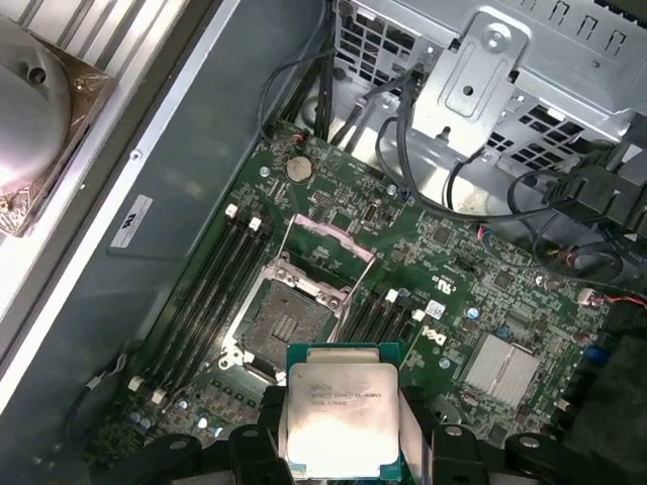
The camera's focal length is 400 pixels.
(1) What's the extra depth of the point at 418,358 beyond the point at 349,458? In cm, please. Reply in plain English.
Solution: Approximately 15.5cm.
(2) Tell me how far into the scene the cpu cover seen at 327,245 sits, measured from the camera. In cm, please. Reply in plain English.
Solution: Depth: 31.4cm.
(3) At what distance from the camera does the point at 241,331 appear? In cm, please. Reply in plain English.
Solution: It's 30.9cm away.
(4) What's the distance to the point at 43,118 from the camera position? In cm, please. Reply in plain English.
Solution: It's roughly 30.9cm from the lens.
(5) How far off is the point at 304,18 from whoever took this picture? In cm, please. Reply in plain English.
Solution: Estimated at 28.3cm.
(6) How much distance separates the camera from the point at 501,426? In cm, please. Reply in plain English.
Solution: About 30.5cm.
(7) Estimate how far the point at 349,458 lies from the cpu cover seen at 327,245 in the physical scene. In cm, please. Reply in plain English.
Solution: Estimated: 18.1cm.
